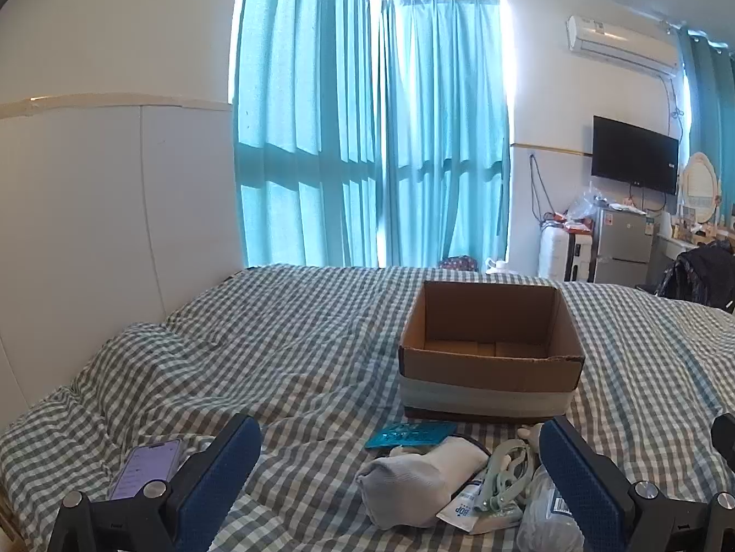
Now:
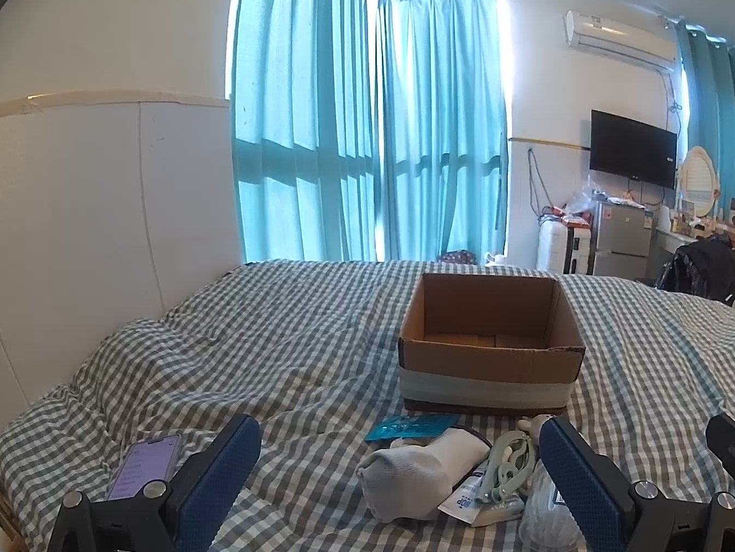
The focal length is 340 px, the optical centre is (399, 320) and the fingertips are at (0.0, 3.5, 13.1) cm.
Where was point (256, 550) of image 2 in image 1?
out of view
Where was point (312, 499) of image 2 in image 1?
[312, 505]
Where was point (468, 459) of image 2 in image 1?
[467, 468]
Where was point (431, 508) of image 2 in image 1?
[430, 516]
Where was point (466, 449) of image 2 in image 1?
[465, 457]
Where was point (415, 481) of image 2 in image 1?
[414, 489]
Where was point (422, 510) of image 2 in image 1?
[421, 518]
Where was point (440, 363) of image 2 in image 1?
[440, 372]
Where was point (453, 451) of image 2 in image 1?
[452, 459]
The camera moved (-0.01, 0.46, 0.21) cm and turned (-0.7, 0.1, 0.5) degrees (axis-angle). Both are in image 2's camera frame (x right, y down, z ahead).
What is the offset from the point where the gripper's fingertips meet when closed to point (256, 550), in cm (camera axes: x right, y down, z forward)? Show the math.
In image 1: out of view, so can't triangulate
Depth by eye ~ 22.6 cm
Right of the camera ~ -12.4 cm
Down from the camera ~ 20.0 cm
From the fingertips = (right, down, depth) - fingertips = (-12.4, 20.0, 22.6) - (0.0, 3.5, 13.1) = (-12.4, 16.5, 9.5) cm
Would closing now pinch that exact spot? no
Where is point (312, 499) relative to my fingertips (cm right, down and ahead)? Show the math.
In image 1: (312, 505)
Lens distortion: too large to triangulate
Depth by eye ~ 29.1 cm
Right of the camera ~ -8.4 cm
Down from the camera ~ 17.4 cm
From the fingertips = (right, down, depth) - fingertips = (-8.4, 17.4, 29.1) - (0.0, 3.5, 13.1) = (-8.4, 13.9, 16.0) cm
Would closing now pinch that exact spot? no
